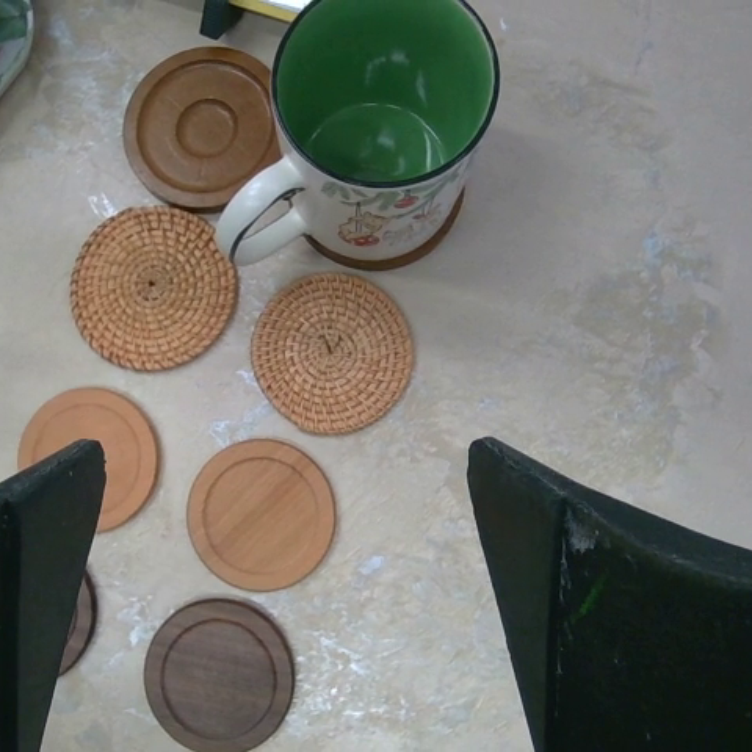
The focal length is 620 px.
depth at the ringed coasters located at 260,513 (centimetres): 37
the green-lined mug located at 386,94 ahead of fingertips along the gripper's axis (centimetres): 27
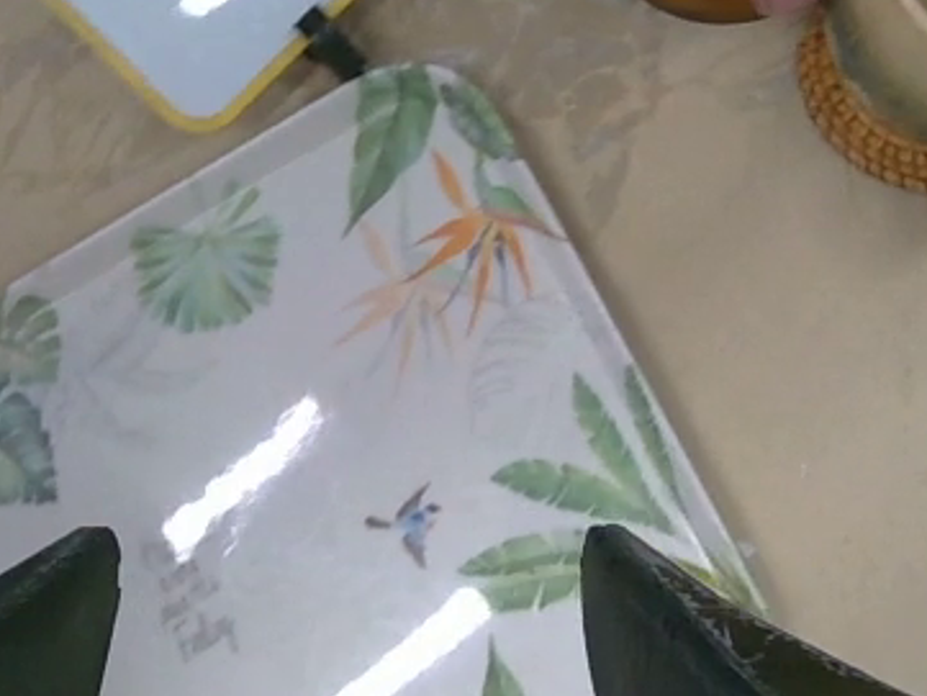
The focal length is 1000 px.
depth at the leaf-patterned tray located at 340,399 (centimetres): 42
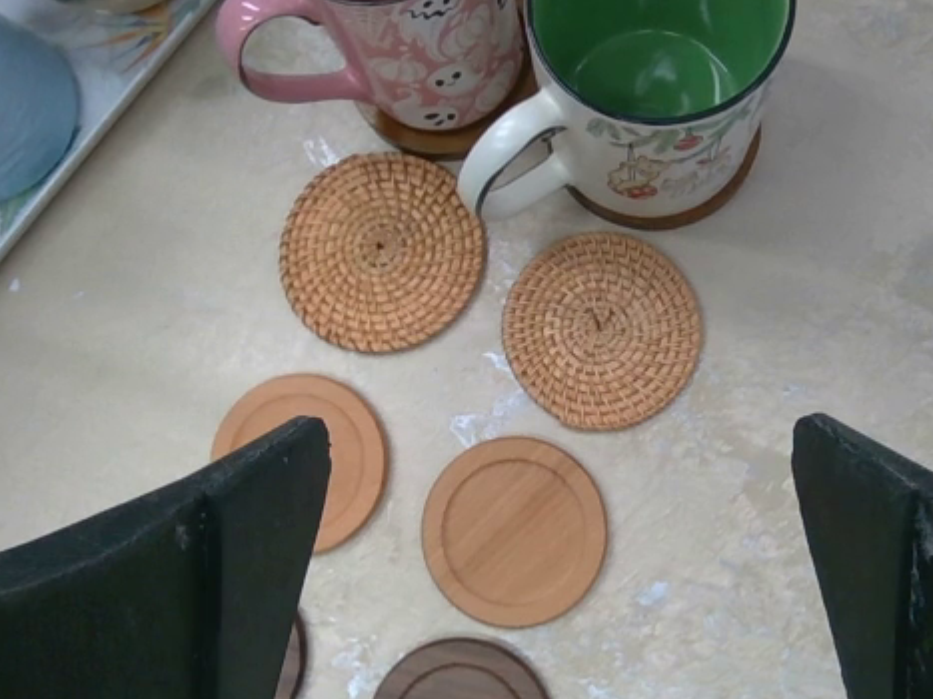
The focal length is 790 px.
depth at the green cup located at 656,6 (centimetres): 37
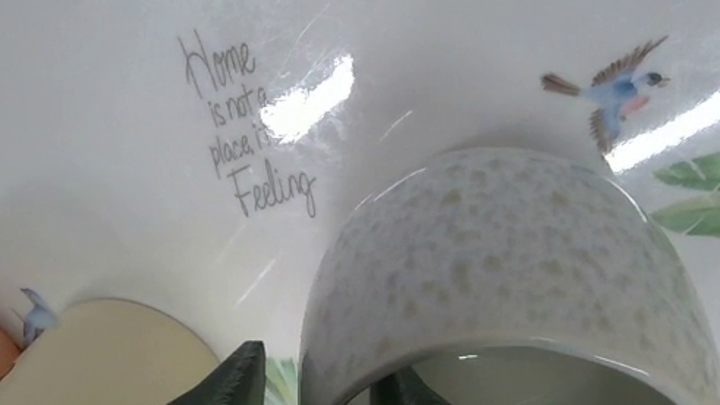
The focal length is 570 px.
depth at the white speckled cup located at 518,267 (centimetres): 11
